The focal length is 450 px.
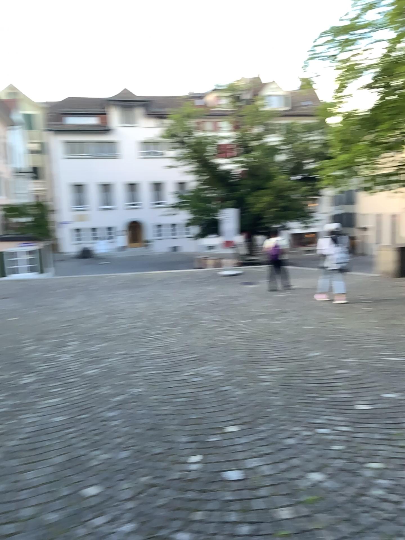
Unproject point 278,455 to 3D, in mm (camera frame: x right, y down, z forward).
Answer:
(455, 1135, 2678)

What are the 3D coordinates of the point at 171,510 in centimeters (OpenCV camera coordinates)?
(-15, 120, 220)

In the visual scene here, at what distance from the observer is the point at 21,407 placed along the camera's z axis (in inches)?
148

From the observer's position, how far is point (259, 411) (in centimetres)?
339

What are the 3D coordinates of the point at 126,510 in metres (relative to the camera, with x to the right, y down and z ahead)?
(-0.37, 1.21, 2.22)

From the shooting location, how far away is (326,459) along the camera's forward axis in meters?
2.60

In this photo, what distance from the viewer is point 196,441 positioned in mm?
2936

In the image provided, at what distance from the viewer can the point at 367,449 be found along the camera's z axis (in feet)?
8.88

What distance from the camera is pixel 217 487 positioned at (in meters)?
2.38

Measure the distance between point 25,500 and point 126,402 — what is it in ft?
4.59

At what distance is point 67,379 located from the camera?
4.47 meters

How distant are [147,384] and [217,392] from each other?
72 cm

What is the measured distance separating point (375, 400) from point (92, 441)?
6.97 ft

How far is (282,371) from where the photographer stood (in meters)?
4.38

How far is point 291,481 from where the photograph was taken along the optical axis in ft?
7.86
